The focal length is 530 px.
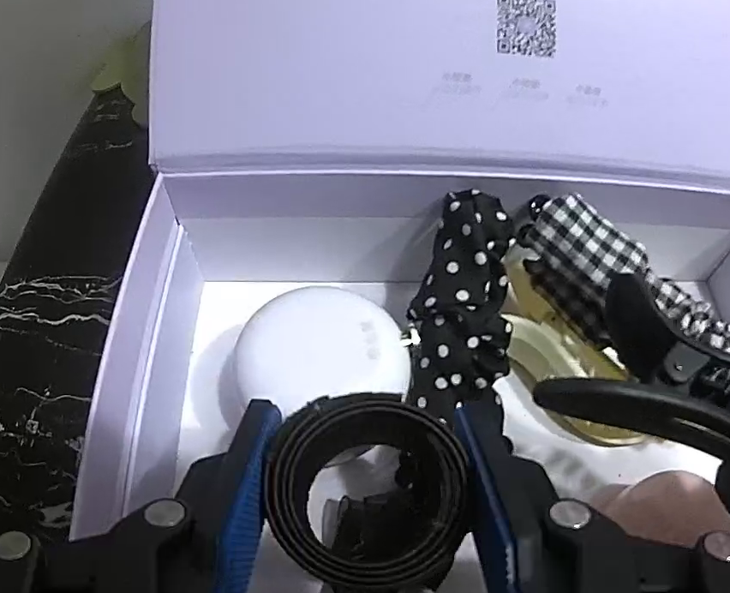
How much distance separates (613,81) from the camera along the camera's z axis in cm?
14.0

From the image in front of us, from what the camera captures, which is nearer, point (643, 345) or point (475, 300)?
point (643, 345)

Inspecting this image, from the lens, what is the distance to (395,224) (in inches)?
6.54

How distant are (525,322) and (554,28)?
0.091 m

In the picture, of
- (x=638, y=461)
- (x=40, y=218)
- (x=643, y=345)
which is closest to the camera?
(x=643, y=345)

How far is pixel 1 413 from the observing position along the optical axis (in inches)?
6.31

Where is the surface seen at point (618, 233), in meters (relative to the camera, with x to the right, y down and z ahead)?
(0.074, -0.018, 0.140)

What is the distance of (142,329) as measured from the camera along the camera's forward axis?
134mm

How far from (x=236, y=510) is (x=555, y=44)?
0.479 feet

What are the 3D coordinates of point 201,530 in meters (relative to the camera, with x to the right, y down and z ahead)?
(-0.026, 0.038, 0.076)

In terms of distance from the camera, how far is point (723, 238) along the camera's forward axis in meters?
0.173

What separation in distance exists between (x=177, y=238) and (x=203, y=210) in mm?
13

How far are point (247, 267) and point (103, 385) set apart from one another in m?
0.081

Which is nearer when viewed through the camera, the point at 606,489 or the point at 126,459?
the point at 126,459

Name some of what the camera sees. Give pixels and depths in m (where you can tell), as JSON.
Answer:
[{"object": "polka-dot scrunchie", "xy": [463, 298], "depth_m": 0.140}, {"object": "black marble worktop", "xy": [26, 341], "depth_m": 0.177}, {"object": "black elastic hair band", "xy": [361, 500]}]

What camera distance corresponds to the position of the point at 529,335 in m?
0.159

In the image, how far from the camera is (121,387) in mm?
119

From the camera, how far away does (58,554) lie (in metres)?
0.069
